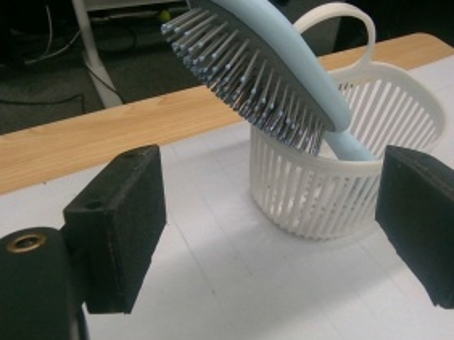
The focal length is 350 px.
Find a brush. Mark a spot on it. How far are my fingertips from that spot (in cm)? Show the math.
Where the fingertips would meet: at (270, 178), depth ≈ 10.8 cm
Brush: at (239, 44), depth ≈ 15.0 cm
Ahead = object depth - fingertip depth = 15.0 - 10.8 = 4.2 cm
Right of the fingertips ≈ -1.1 cm
Down from the fingertips ≈ -6.0 cm
Total distance = √(ahead² + right² + down²) = √(4.2² + (-1.1)² + (-6.0)²) = 7.4 cm
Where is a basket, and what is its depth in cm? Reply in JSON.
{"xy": [314, 192], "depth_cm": 22.9}
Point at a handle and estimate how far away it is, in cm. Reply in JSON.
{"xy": [308, 20], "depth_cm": 21.7}
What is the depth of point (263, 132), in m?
0.221
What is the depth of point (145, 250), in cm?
9.4
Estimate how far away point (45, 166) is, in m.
0.323
